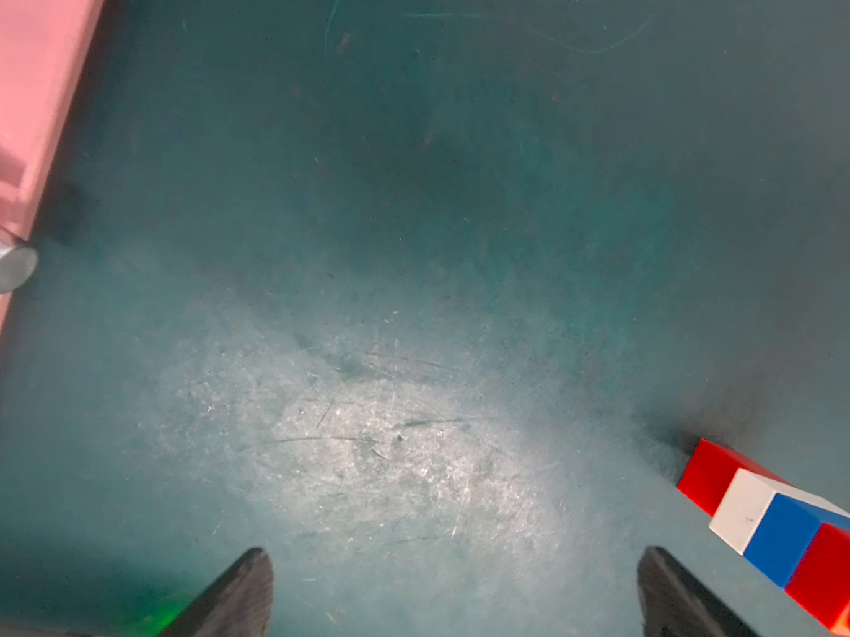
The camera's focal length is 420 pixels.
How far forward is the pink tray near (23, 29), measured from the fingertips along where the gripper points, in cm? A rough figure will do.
The pink tray: 9 centimeters.
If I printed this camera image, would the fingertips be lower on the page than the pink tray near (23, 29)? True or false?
True.
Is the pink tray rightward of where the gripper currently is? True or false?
False.
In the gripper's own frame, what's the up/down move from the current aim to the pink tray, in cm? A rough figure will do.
Shift 11 centimeters up to line up.
